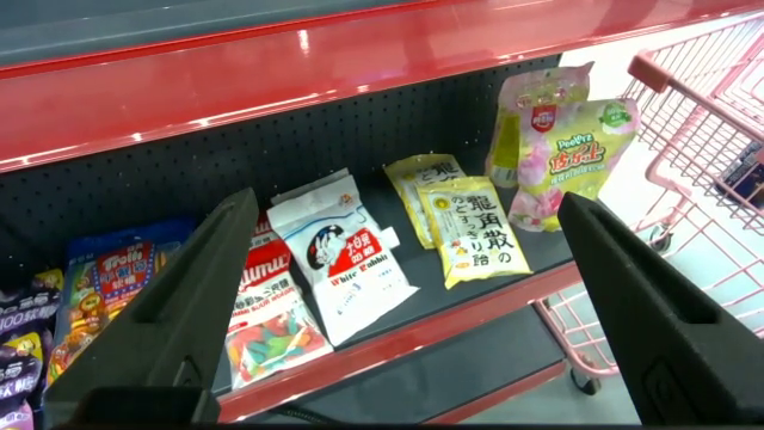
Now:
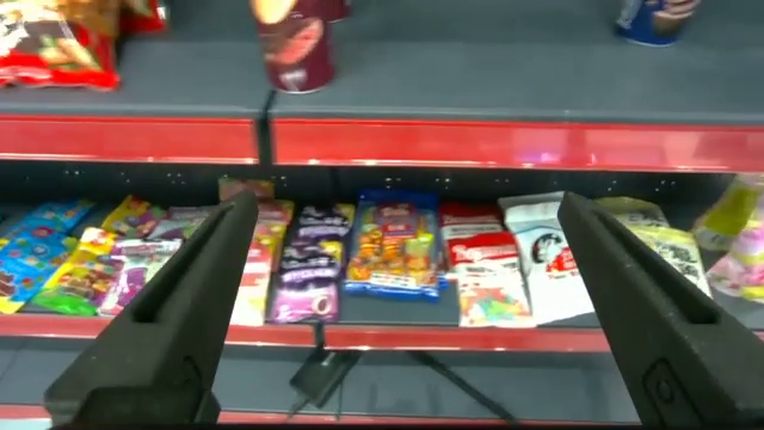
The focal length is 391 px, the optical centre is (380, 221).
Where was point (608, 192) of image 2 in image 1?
[396, 153]
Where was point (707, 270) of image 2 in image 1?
[508, 212]
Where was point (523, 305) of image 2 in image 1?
[311, 328]
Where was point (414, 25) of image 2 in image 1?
out of view
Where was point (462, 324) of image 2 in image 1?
[236, 385]
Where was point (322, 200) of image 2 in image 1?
[17, 273]
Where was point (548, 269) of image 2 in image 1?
[331, 272]
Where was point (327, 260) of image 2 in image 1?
[22, 366]
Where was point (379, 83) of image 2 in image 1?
out of view
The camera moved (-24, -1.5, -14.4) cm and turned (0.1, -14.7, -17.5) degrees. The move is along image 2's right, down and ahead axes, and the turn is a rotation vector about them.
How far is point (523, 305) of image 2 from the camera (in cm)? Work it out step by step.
In image 1: (311, 328)
Lens distortion: small
Corrected for the turn = (311, 328) rotated by (-0.1, 14.7, 17.5) degrees = (382, 316)
Parallax in x = 382 - 523 = -141 px
Pixels from centre = 382 - 380 = 2 px
Depth = (focal length * move right - pixels from centre * move ahead) / parallax = (391 * (-24) - 2 * (-14.4)) / (-141) = (-9384 - (-28.8)) / (-141) = -9355.2 / (-141) = 66.3 cm
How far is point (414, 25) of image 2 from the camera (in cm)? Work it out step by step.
In image 1: out of view, so can't triangulate
Depth: about 46.0 cm
